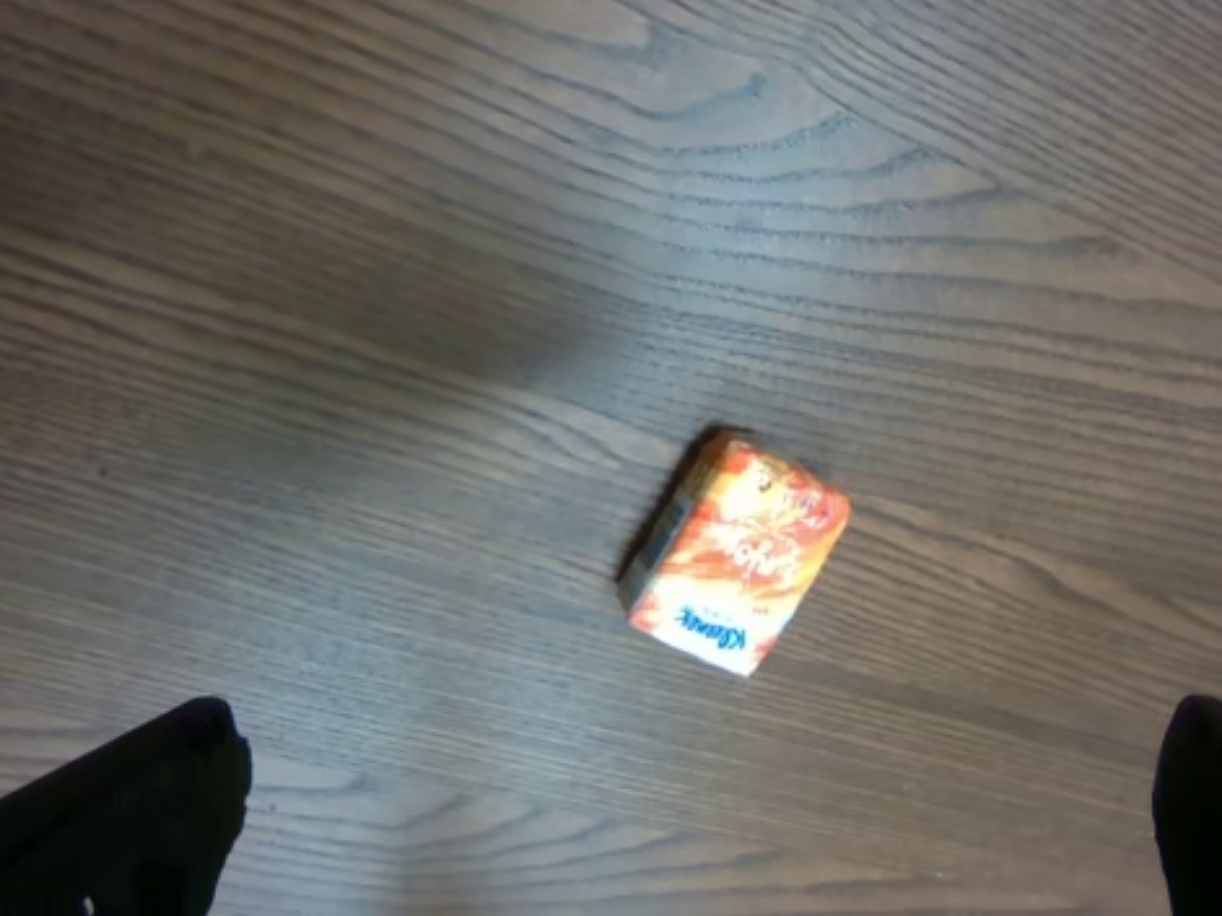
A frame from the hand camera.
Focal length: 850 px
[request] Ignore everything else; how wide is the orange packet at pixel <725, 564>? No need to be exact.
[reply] 2 in.
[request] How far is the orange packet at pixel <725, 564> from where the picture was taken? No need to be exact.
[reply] 11 in.
